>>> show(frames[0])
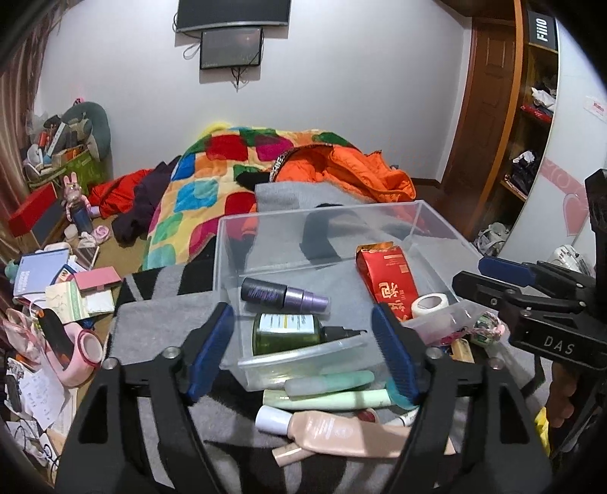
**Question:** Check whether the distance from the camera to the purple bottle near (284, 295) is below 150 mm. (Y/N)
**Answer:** N.

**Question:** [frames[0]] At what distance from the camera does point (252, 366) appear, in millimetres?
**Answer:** Approx. 120 mm.

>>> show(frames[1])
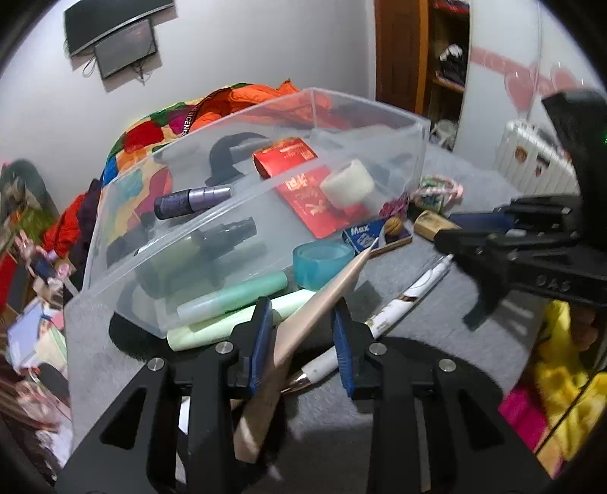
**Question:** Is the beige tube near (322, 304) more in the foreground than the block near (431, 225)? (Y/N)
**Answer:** Y.

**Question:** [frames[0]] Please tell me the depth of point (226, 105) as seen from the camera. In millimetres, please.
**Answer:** Approx. 1360 mm.

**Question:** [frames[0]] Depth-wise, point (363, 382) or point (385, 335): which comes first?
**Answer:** Point (385, 335).

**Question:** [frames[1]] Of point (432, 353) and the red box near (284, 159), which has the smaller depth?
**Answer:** Point (432, 353).

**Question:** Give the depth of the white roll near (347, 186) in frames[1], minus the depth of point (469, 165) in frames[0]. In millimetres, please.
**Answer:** -1585 mm.

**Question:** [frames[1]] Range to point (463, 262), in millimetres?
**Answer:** Approx. 148 mm.

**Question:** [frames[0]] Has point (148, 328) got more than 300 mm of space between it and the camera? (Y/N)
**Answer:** N.

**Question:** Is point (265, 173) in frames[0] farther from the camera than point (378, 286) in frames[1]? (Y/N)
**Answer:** Y.

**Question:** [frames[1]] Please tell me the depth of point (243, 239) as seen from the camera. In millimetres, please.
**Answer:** Approx. 125 mm.

